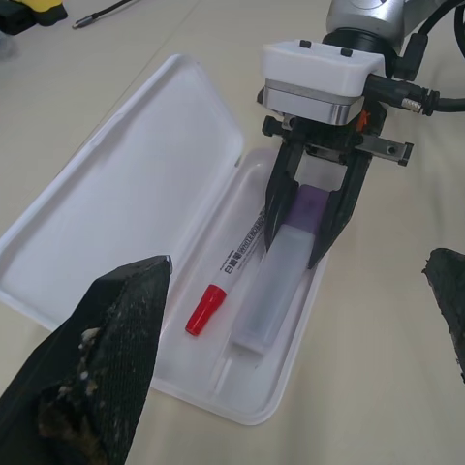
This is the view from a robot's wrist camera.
Estimate the physical length of the lilac marker at x=264, y=309 from the picture. I need it in cm. Number only.
Answer:
10.8
How wide is the lilac marker at x=264, y=309 where the fingers would close on it? I need it in cm. Number only.
Answer:
2.7
Checking: how far is the red marker at x=234, y=263 from the lilac marker at x=264, y=309? I need it in cm. Number only.
Answer:
4.2
